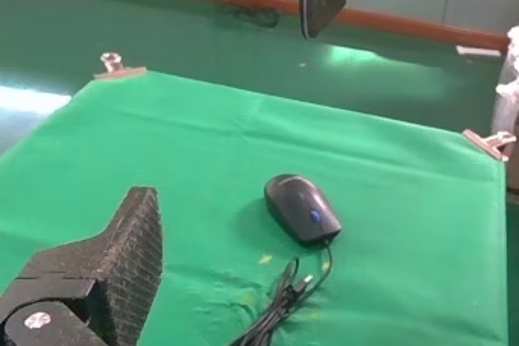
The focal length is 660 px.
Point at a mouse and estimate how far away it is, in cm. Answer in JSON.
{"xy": [302, 208], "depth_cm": 70.1}
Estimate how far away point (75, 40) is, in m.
2.73
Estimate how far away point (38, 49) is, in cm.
263.4
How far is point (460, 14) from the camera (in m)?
3.00
